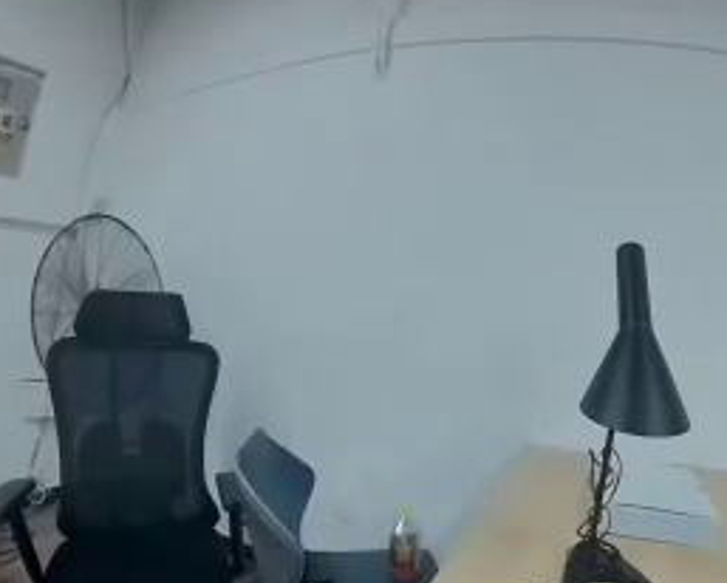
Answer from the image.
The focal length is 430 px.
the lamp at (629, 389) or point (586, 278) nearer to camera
the lamp at (629, 389)
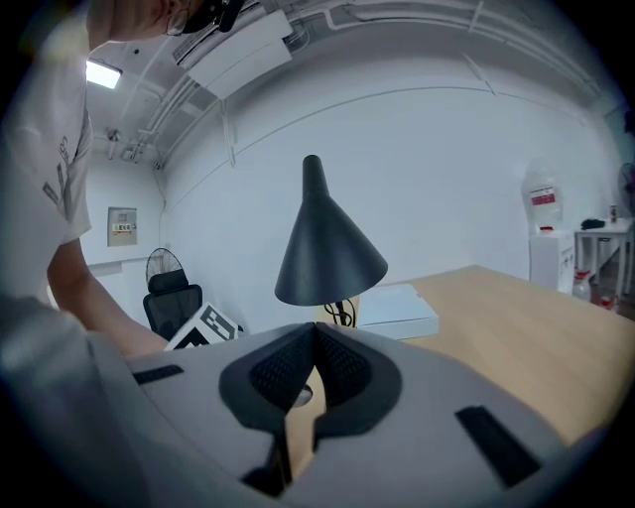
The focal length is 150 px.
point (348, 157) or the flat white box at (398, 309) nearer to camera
the flat white box at (398, 309)
